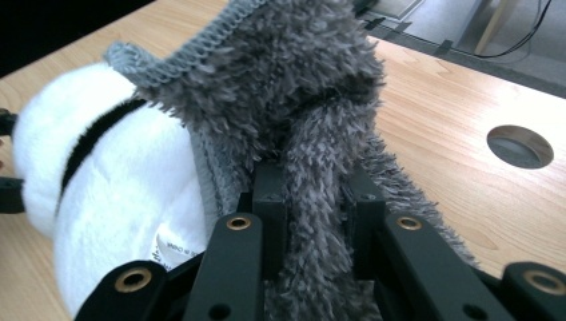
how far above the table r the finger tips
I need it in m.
0.119
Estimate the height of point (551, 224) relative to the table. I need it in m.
0.000
